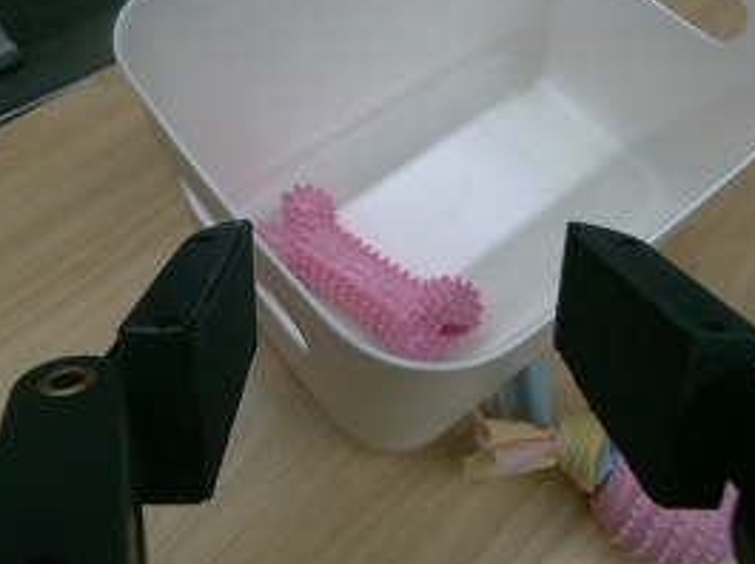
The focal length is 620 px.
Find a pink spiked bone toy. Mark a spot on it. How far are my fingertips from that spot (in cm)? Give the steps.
Where the fingertips would meet: pixel (400, 275), depth ≈ 11.4 cm
Pink spiked bone toy: pixel (417, 311), depth ≈ 28.6 cm
Ahead = object depth - fingertip depth = 28.6 - 11.4 = 17.2 cm
Right of the fingertips ≈ 2.2 cm
Down from the fingertips ≈ 2.8 cm
Straight-line distance = √(ahead² + right² + down²) = √(17.2² + 2.2² + 2.8²) = 17.6 cm
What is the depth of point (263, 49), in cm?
28.4
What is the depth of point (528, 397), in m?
0.284
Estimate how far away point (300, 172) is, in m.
0.352
